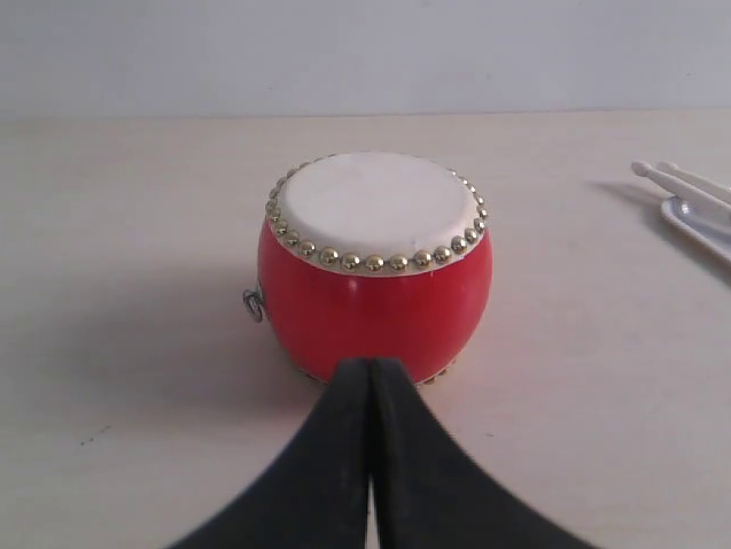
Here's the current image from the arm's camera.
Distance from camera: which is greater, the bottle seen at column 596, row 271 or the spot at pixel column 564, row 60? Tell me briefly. No bottle in view, so I can't say.
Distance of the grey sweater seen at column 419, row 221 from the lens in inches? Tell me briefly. I can't spot any grey sweater.
How far into the scene is the spot at pixel column 55, row 324, counting from the camera in inches? Answer in a sentence. The spot at pixel column 55, row 324 sits 14.9 in from the camera.
Distance between the red drum seen at column 375, row 269 and the spot at pixel column 549, row 256 please
Measure in inches. Answer in a sentence. As the crow flies, the red drum seen at column 375, row 269 to the spot at pixel column 549, row 256 is 9.0 in.
